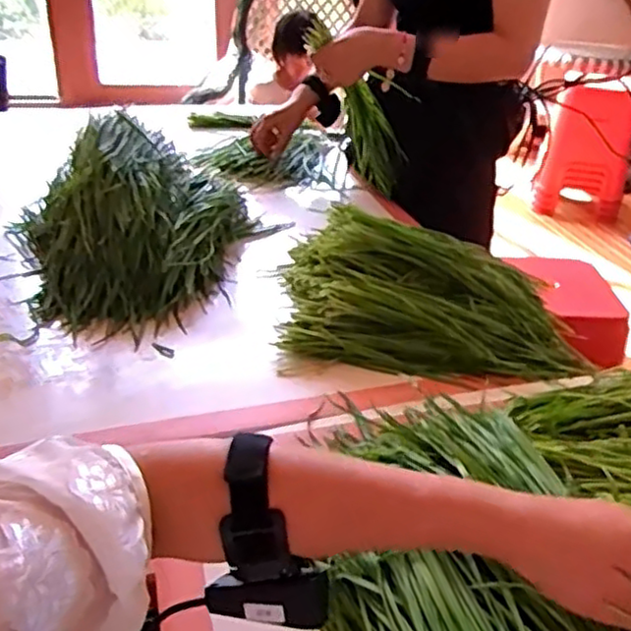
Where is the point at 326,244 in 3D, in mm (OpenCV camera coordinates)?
(14, -85, 832)

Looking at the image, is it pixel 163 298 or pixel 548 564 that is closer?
pixel 548 564

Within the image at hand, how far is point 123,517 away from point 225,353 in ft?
1.439

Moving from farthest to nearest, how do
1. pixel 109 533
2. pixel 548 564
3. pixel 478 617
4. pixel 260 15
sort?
pixel 260 15 → pixel 478 617 → pixel 548 564 → pixel 109 533

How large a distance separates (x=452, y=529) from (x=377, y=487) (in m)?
0.045

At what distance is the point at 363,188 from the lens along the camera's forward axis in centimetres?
121.1

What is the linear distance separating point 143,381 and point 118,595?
41.0 centimetres

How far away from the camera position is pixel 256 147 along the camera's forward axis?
1.259 meters

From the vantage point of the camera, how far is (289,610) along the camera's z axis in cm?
41.1

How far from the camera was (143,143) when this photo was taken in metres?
0.939

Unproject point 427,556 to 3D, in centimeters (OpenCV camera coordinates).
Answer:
(7.4, 16.1, 46.7)

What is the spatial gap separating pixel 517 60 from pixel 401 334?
1.871 feet

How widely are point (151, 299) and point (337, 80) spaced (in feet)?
1.556

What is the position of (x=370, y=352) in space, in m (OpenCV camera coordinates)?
(0.059, 0.040, 0.760)

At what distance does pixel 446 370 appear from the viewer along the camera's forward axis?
0.748 meters

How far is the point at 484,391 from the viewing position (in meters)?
0.727

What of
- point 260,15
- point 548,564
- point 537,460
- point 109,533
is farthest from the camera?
point 260,15

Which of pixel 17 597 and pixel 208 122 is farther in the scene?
pixel 208 122

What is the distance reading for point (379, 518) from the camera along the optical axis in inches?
15.14

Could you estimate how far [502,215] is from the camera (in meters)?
2.867

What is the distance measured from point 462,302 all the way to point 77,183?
0.501 metres

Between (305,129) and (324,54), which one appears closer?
(324,54)

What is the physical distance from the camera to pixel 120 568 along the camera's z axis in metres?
0.333
